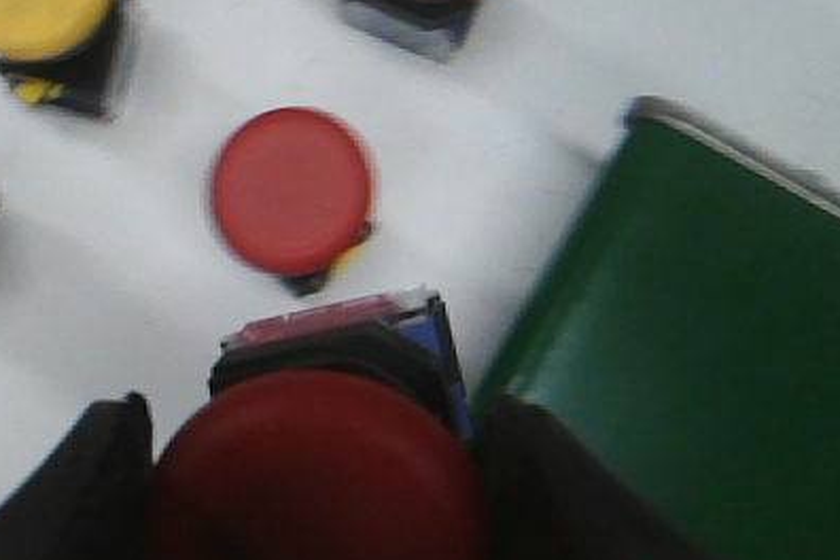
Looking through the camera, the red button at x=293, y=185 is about nine inches away.
